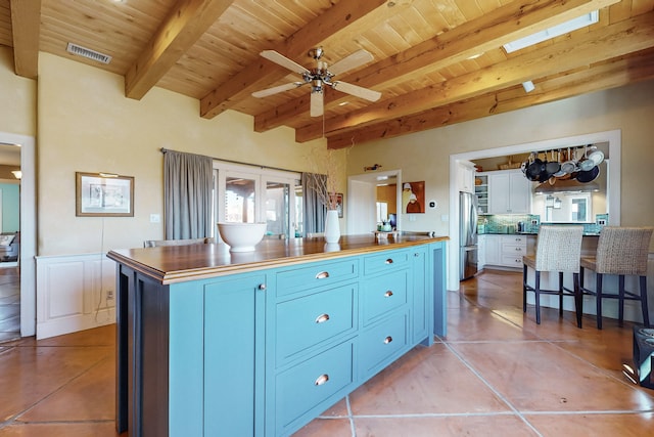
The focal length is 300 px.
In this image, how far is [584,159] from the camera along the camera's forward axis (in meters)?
4.24

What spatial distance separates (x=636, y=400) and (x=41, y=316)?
4829 millimetres

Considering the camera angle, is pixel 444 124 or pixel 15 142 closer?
pixel 15 142

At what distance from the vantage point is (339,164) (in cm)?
609

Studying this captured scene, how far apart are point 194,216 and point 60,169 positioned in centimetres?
138

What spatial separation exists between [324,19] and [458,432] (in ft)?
9.35

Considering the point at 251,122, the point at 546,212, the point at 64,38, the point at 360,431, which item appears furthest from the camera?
the point at 546,212

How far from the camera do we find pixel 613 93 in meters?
3.43

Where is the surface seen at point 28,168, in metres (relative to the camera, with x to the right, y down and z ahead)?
(-2.93, -0.49, 2.90)

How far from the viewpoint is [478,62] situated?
3.04m

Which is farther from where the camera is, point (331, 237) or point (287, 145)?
point (287, 145)

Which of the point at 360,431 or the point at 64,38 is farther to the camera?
the point at 64,38

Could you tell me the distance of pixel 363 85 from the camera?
3.14m

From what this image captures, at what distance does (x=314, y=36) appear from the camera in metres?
2.36

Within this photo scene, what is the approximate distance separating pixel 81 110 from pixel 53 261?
1570 mm

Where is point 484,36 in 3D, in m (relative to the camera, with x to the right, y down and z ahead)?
(1.23, -1.41, 2.30)

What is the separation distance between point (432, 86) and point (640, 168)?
244 centimetres

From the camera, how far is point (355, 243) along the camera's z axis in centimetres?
220

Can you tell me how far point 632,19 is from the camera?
235 centimetres

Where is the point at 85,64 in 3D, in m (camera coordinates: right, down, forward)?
(-2.53, -1.60, 3.10)

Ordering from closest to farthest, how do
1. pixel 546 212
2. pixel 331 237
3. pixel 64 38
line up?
pixel 331 237
pixel 64 38
pixel 546 212

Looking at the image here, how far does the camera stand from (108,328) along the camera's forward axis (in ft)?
10.4

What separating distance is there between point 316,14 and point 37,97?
2.89 meters
